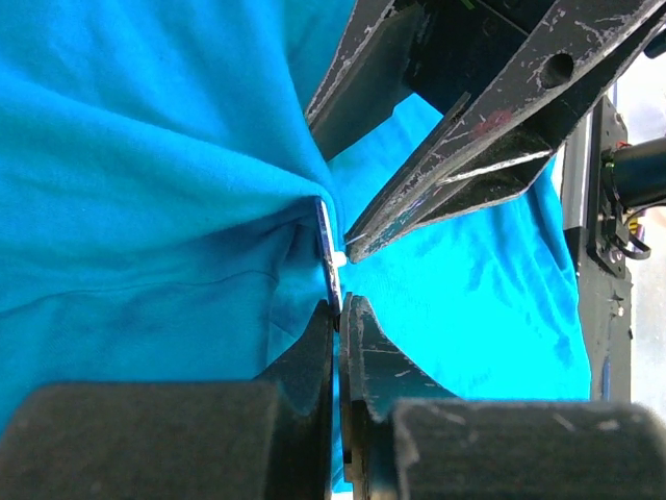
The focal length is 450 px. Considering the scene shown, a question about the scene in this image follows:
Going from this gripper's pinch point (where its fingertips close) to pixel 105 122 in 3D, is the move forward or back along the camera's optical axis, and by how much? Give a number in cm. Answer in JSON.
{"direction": "back", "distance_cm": 2.0}

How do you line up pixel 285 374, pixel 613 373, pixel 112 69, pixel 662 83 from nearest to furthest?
pixel 285 374
pixel 112 69
pixel 613 373
pixel 662 83

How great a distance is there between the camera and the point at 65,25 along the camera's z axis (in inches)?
5.65

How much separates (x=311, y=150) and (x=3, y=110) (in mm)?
86

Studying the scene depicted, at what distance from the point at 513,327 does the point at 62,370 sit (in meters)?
0.26

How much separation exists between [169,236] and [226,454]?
0.391 feet

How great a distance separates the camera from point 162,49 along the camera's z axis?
160mm

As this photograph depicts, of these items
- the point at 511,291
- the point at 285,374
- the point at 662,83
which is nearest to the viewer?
the point at 285,374

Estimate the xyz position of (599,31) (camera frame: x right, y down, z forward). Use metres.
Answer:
(0.067, -0.055, 0.110)

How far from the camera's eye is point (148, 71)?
0.505 feet

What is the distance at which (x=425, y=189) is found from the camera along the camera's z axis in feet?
0.46

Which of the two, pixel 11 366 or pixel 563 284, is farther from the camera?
pixel 563 284

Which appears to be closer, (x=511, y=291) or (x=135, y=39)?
(x=135, y=39)

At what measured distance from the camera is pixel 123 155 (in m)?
0.13

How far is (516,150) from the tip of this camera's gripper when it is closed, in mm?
79

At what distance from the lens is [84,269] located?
13.4cm

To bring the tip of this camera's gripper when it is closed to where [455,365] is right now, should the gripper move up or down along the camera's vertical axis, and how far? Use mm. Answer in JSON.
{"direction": "down", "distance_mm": 47}

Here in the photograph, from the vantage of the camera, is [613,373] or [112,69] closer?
[112,69]

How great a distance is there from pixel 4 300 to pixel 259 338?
7.1 centimetres

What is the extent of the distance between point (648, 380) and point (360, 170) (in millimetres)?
424

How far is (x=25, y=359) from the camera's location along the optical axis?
0.12m

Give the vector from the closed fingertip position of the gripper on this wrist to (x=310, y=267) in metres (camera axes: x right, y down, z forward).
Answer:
(-0.012, -0.013, 0.010)

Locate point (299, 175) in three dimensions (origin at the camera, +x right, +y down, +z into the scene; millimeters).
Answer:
(-11, -24, 146)

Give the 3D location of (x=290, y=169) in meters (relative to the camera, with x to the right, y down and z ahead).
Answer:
(-0.014, -0.026, 0.148)

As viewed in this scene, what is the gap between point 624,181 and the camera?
16.74 inches

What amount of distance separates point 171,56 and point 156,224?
6.5cm

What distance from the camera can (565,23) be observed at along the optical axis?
11.3 centimetres
